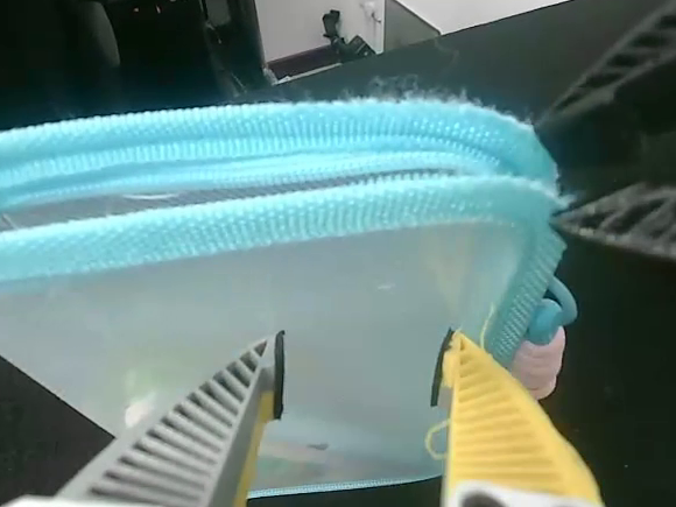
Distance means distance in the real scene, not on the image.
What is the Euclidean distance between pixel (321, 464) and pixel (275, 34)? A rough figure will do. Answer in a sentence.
A string stretched from pixel (321, 464) to pixel (275, 34) would measure 67 in.
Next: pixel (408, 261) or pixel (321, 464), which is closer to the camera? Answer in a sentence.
Pixel (408, 261) and pixel (321, 464) differ in depth, and the closer of them is pixel (408, 261).
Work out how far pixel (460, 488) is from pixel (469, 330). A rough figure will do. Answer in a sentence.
In the real scene, pixel (460, 488) and pixel (469, 330) are separated by 3 in, point to point.
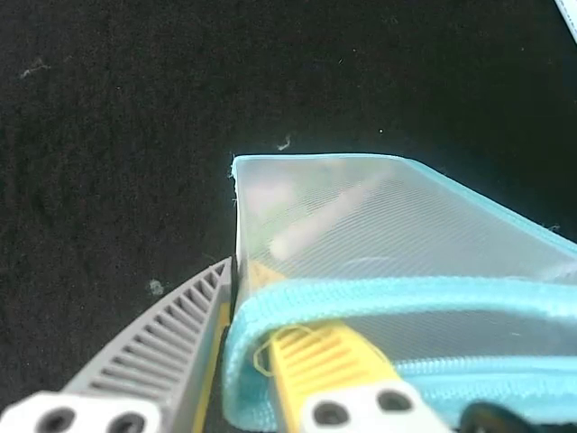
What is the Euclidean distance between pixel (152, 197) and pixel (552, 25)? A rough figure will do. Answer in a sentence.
A string stretched from pixel (152, 197) to pixel (552, 25) would measure 12 in.
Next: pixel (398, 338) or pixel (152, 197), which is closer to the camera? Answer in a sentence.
Pixel (398, 338) and pixel (152, 197) differ in depth, and the closer of them is pixel (398, 338).
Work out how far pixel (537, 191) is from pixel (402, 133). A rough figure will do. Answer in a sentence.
In the real scene, pixel (537, 191) and pixel (402, 133) are separated by 4 in, point to point.
